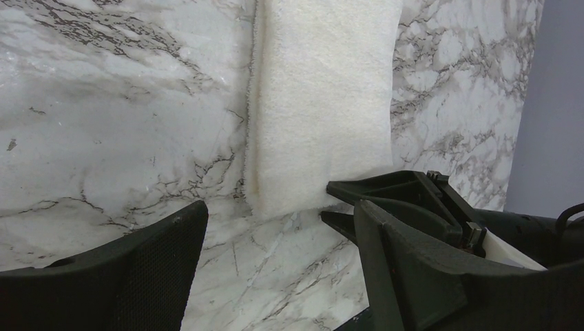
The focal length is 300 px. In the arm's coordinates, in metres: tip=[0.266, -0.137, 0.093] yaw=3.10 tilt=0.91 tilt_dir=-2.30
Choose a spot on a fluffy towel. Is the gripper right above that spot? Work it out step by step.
Fluffy towel: pixel (319, 138)
Where the gripper would land: (208, 175)
Offset right in the picture ≈ 0.088 m
Offset up in the picture ≈ 0.022 m
Picture right, in the arm's axes = (cos(yaw), sin(yaw)) = (cos(3.10), sin(3.10)) = (-0.999, 0.042)
Picture up, in the arm's axes = (-sin(yaw), cos(yaw)) = (-0.042, -0.999)
Move = offset right × picture right + offset up × picture up = 0.088 × (-0.999, 0.042) + 0.022 × (-0.042, -0.999) = (-0.089, -0.018) m
New position = tip + move = (0.266, -0.137) + (-0.089, -0.018) = (0.177, -0.155) m
Length of the move = √((-0.089)² + (-0.018)²) = 0.091 m
Lined up (within 0.02 m)? 0.091 ≥ 0.02, so no
